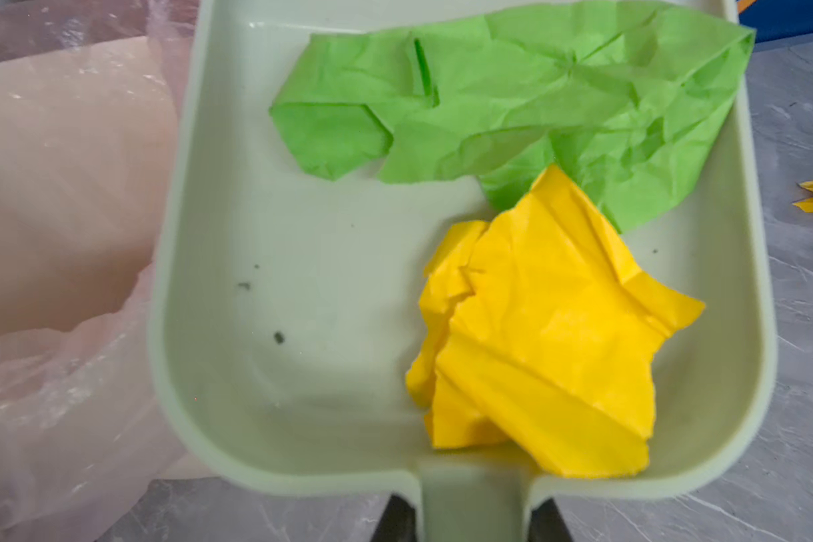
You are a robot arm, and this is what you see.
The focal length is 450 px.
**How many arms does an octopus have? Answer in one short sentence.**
An octopus has eight arms.

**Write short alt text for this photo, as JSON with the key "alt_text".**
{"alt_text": "Crumpled green and yellow paper in a pale green dustpan, beside a translucent plastic bag on a grey marbled surface"}

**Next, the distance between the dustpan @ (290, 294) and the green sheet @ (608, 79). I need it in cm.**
9.4cm or so.

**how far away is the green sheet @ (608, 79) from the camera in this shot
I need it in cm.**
Close to 11.3cm.

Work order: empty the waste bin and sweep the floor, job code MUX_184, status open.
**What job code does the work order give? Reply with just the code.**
MUX_184

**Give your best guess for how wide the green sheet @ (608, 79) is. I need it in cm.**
That'd be about 5.0cm.

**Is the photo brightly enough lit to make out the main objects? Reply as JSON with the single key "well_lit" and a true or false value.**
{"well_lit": true}

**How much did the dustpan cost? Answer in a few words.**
Can't tell from the photo.

